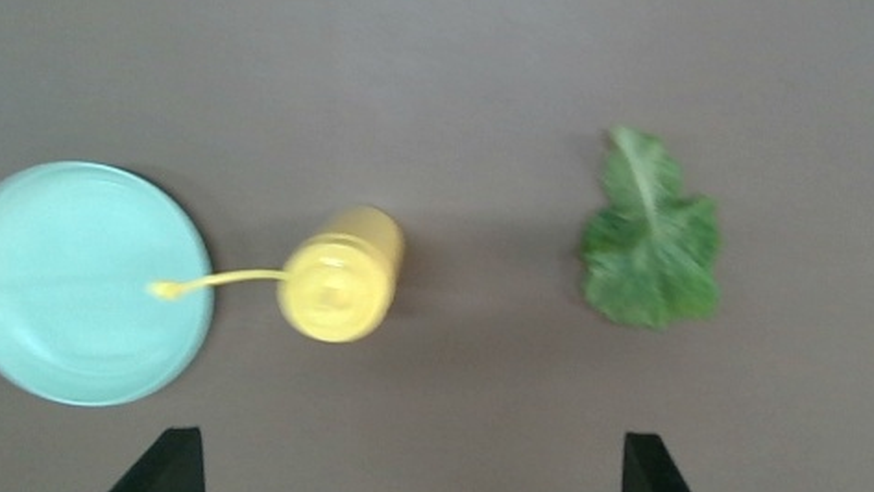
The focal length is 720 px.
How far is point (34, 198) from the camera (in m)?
0.567
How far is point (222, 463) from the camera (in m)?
0.609
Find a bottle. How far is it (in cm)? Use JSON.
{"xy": [342, 278], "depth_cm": 41.8}
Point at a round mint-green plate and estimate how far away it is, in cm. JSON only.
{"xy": [82, 282], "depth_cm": 58.2}
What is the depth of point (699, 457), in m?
0.615
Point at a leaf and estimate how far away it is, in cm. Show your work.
Location: (653, 250)
Edge pixels: (646, 326), (653, 137)
Apparent size = √((653 - 646)² + (326 - 137)²) = 189 px
Physical size ≈ 15.5 cm
Distance from the camera = focal length · physical size / apparent size = 720 · 15.5 / 189 = 59.0 cm
